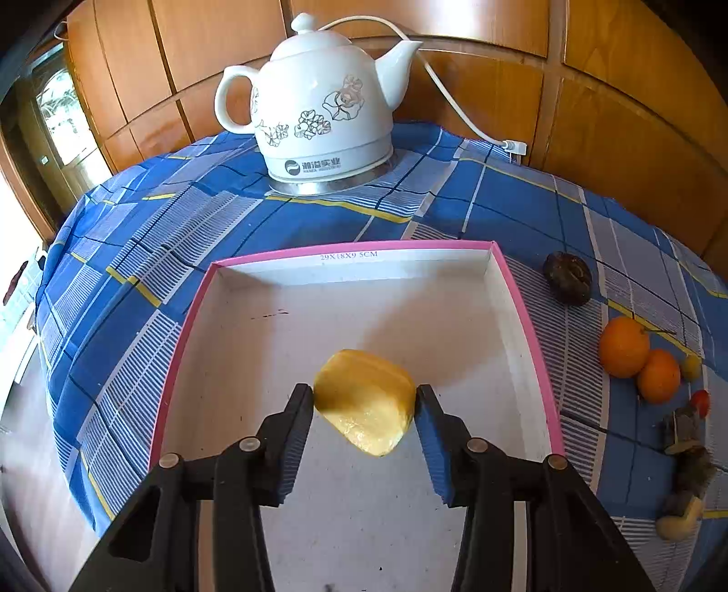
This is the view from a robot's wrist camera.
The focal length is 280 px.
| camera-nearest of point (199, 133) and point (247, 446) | Point (247, 446) |
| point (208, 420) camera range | 136 mm |
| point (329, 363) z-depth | 121 mm |
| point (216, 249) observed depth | 230 mm |
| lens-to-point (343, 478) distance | 117 mm |
